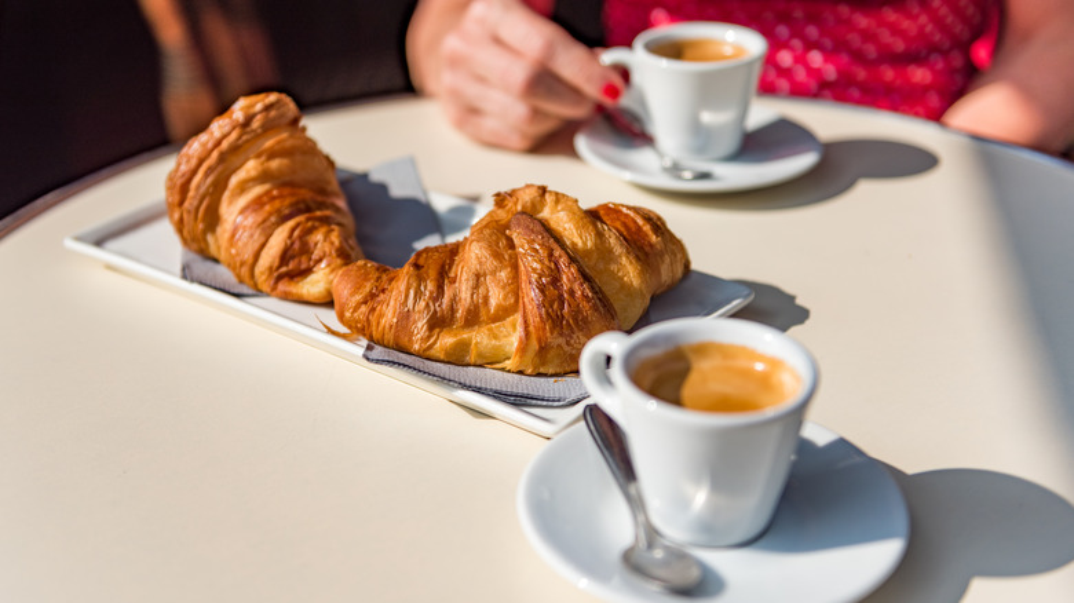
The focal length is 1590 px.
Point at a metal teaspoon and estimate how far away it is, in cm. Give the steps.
Position in the image: (646, 538)
Endpoints: (590, 405), (676, 591)
Size in pixels = √((676 − 590)² + (591 − 405)²) = 205 px
Physical size ≈ 6.2 cm
Distance from the camera = focal length × physical size / size in pixels = 1590 × 6.2 / 205 = 48.1 cm
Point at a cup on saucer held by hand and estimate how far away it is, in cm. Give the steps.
Position in the image: (694, 84)
Endpoints: (662, 26), (731, 154)
Size in pixels = √((731 − 662)² + (154 − 26)²) = 145 px
Physical size ≈ 7.0 cm
Distance from the camera = focal length × physical size / size in pixels = 1590 × 7.0 / 145 = 76.8 cm
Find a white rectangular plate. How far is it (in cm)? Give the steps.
Position in the image: (300, 320)
Endpoints: (64, 242), (746, 303)
Size in pixels = √((746 − 64)² + (303 − 242)²) = 685 px
Physical size ≈ 27.7 cm
Distance from the camera = focal length × physical size / size in pixels = 1590 × 27.7 / 685 = 64.3 cm
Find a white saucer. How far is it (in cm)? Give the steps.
Position in the image: (737, 172)
Endpoints: (580, 156), (819, 156)
Size in pixels = 819 − 580 = 239 px
Physical size ≈ 11.7 cm
Distance from the camera = focal length × physical size / size in pixels = 1590 × 11.7 / 239 = 77.8 cm
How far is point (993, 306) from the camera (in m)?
0.630
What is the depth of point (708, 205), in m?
0.737
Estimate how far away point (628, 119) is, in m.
0.802
